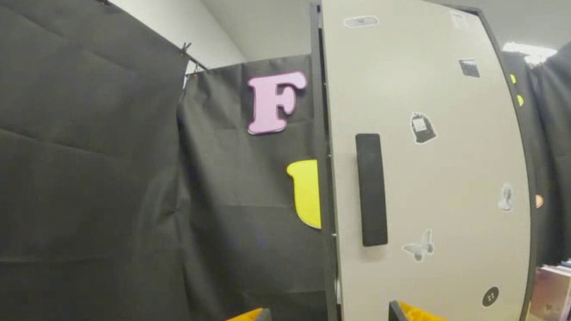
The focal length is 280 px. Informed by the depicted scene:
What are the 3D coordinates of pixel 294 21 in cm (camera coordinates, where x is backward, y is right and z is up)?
(-261.4, 5.1, 168.9)

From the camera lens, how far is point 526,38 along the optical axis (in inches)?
72.79

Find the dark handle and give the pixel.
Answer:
[371, 189]

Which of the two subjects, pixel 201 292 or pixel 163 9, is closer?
pixel 201 292

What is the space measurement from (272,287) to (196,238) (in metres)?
0.399

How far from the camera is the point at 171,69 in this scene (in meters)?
1.304

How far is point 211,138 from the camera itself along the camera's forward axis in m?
1.275

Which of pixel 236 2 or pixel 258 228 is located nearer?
pixel 258 228

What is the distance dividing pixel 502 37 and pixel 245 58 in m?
3.168

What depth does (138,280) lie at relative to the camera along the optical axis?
0.825m

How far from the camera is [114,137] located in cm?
90.4

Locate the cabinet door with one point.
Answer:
[427, 186]

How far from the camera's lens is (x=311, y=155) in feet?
3.791

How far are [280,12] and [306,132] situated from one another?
6.728 ft

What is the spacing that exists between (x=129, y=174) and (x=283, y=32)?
2.585m

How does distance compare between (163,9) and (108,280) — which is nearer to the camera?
(108,280)

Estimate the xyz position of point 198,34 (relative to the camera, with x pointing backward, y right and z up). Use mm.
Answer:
(-2171, -827, 1278)

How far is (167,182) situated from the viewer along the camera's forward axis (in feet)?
3.733

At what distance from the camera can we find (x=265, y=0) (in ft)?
7.516
